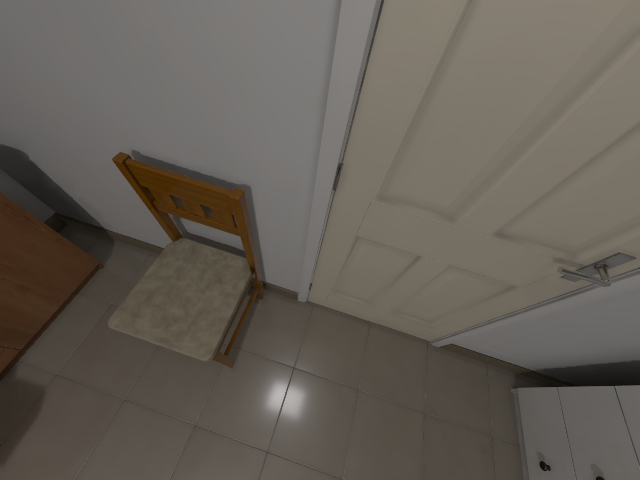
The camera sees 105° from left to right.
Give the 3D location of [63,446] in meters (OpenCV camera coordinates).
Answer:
(-1.113, 0.896, 1.067)

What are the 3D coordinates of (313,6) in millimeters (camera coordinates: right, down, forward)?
(-10, -365, 384)

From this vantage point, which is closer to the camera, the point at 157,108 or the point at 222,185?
the point at 157,108

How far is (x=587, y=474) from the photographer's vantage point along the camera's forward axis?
0.950 meters

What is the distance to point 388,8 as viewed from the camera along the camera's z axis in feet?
1.191

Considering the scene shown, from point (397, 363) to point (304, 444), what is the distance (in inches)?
24.77

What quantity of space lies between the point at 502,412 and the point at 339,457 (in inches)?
36.53

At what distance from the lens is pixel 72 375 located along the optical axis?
1.199 meters

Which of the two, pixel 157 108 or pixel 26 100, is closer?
pixel 157 108

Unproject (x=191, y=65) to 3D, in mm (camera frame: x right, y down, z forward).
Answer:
(-270, -367, 517)

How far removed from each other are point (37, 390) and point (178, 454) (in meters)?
0.740

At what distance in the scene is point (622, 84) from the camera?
35.8 centimetres

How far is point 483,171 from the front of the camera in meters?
0.531

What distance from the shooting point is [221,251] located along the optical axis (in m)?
1.126

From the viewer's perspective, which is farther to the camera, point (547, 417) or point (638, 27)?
point (547, 417)

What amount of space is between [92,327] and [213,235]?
0.884m

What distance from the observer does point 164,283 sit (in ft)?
3.343

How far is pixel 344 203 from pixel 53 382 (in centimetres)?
162.4

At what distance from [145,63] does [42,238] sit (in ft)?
3.630

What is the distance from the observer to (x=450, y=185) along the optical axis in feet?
1.902

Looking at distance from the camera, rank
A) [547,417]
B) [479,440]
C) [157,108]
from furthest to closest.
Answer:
[479,440] > [547,417] > [157,108]

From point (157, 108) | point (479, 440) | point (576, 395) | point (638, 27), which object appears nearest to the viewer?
point (638, 27)

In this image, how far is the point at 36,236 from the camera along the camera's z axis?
1.087 metres
